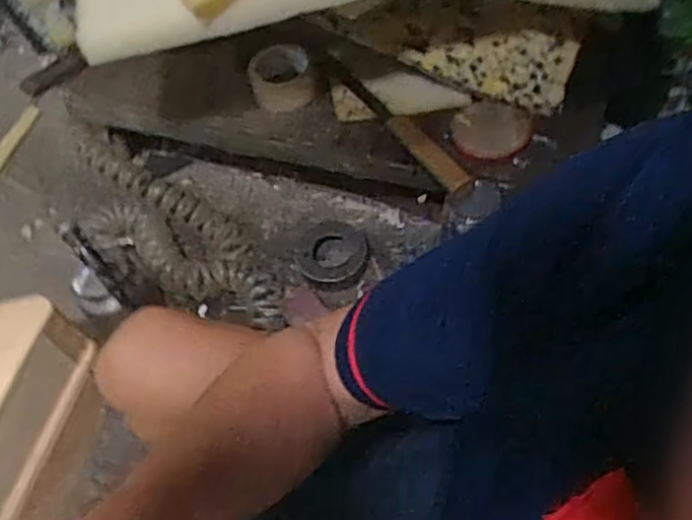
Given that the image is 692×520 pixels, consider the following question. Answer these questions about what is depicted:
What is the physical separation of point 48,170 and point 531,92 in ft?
2.832

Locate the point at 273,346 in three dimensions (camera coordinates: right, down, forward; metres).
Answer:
(-0.043, 0.051, 0.396)

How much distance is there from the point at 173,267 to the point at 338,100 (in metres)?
0.358

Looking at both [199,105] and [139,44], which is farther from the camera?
[199,105]

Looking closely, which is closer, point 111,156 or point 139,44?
point 139,44

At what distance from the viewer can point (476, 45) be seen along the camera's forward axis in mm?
940

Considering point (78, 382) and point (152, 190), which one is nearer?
point (78, 382)

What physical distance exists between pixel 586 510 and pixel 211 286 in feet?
2.855

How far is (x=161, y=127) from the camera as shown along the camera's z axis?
41.59 inches

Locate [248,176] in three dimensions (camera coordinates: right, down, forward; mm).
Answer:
(-173, -148, 1189)

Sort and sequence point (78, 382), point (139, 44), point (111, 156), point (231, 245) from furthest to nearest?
point (111, 156), point (231, 245), point (78, 382), point (139, 44)

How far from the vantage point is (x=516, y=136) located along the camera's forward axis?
911 millimetres

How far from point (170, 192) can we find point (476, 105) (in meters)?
0.539

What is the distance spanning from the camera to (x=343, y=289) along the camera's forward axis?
1.034 metres

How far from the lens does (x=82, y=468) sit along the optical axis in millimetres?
905

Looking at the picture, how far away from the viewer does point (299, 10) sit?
2.384 feet

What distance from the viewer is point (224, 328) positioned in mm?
602

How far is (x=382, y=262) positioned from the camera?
107.3cm

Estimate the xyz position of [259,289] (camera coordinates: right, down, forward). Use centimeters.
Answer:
(-13.1, 4.5, 101.9)

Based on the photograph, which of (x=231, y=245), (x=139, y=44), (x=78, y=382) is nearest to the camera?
(x=139, y=44)

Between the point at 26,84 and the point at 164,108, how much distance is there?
0.754ft

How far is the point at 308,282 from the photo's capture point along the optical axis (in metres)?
1.036

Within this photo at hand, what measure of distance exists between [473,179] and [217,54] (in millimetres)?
385
